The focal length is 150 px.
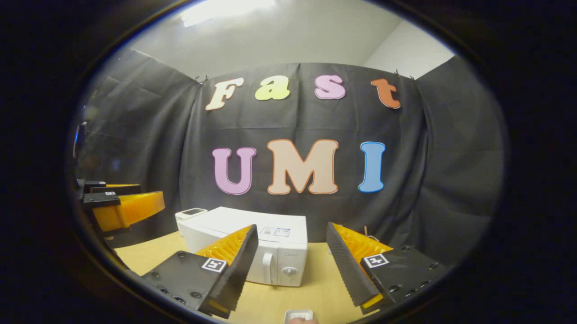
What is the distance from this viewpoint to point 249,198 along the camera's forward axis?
78.7 centimetres

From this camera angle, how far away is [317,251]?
0.61 meters

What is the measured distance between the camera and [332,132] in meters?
0.75

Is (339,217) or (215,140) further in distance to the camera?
(215,140)

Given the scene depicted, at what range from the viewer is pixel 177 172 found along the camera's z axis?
33.28 inches

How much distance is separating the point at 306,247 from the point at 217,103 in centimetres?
112.6

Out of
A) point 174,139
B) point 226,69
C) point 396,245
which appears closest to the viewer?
point 396,245

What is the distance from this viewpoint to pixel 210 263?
63 mm

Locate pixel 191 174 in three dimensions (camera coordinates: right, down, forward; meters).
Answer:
(-0.697, 0.078, 0.860)

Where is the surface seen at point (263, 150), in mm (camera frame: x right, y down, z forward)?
(-143, -93, 799)

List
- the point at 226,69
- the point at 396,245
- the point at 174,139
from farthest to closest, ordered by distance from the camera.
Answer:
the point at 226,69
the point at 174,139
the point at 396,245

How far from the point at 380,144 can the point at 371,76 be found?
1.954 feet

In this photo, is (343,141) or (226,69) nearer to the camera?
(343,141)

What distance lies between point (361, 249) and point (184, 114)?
1351mm

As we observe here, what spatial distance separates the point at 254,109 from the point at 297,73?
0.44 metres

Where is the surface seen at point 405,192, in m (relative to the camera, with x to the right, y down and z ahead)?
(0.700, 0.189, 0.644)

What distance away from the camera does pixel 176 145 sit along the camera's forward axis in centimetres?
84.3

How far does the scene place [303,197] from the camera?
740mm

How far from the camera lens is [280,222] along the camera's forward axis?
533mm

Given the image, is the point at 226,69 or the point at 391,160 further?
the point at 226,69

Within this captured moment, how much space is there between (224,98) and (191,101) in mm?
390

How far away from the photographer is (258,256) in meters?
0.32

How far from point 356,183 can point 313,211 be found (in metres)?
0.29
